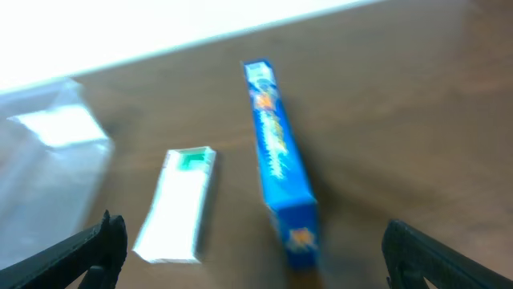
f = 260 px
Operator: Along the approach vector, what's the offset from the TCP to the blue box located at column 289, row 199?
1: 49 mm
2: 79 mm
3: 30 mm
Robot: 1
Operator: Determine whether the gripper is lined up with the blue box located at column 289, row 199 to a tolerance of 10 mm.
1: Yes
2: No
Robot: 2
